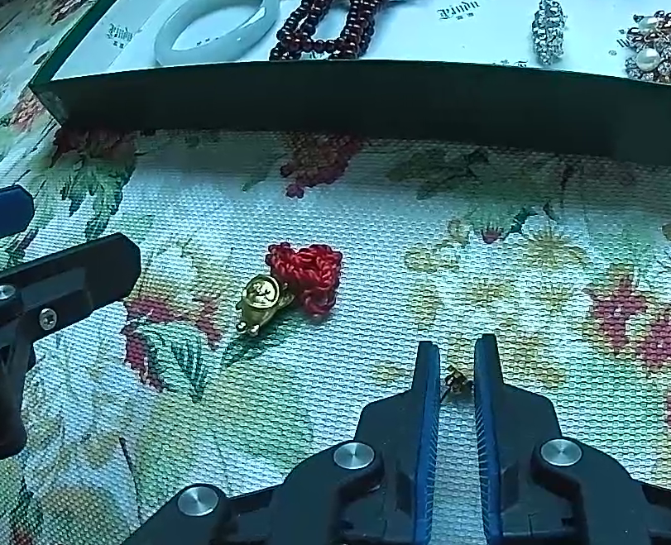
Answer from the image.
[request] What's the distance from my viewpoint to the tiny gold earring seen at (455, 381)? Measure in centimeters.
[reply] 12.6 centimetres, roughly.
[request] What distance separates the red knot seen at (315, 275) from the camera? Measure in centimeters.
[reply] About 14.4 centimetres.
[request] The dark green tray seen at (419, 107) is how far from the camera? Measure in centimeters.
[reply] Approximately 15.0 centimetres.
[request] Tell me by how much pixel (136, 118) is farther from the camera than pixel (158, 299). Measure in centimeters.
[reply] 4.0 centimetres farther.
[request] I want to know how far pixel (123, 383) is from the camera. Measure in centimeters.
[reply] Roughly 15.6 centimetres from the viewpoint.
